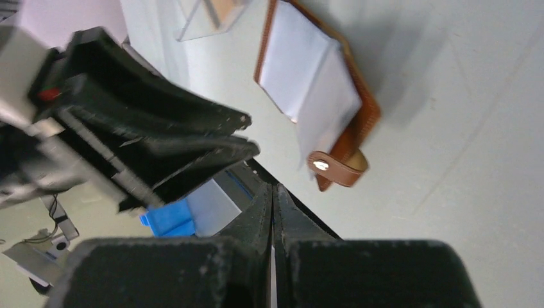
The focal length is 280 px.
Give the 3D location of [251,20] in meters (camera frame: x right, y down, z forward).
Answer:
(-0.024, -0.138, 0.282)

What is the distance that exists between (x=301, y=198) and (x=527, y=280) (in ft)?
0.686

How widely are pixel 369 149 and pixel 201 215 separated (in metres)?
0.587

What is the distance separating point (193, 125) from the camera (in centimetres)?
21.1

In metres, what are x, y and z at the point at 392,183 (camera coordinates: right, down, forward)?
(0.097, 0.023, 0.227)

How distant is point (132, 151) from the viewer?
0.543ft

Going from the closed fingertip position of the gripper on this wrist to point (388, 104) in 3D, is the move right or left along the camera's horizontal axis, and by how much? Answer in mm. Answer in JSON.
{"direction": "right", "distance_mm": 84}

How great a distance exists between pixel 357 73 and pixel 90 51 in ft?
0.553

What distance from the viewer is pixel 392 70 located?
0.190m

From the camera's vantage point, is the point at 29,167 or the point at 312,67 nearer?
the point at 29,167

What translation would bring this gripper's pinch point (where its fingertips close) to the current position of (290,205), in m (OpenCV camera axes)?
(0.007, 0.003, -0.042)

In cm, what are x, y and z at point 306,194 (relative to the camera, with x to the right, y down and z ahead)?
(3.8, 4.6, 32.6)

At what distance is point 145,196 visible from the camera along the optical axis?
0.601ft

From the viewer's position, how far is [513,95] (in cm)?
14.5

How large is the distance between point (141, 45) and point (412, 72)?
576mm

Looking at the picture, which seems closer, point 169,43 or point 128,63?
point 128,63

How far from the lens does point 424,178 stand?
203 millimetres

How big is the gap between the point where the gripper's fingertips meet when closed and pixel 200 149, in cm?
6.6

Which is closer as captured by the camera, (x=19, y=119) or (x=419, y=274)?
(x=419, y=274)

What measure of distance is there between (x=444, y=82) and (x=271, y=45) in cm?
15.4

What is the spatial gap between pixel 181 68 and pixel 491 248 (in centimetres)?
46.5

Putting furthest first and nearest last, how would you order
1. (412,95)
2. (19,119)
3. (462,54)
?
(412,95)
(462,54)
(19,119)

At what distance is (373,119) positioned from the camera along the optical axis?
0.174 m

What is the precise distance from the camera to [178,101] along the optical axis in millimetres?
195

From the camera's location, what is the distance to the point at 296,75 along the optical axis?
25.2 centimetres

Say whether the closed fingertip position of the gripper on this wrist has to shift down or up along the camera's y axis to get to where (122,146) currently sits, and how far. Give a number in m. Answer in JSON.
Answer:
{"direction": "up", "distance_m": 0.022}

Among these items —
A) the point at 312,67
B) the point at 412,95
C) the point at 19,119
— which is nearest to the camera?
the point at 19,119
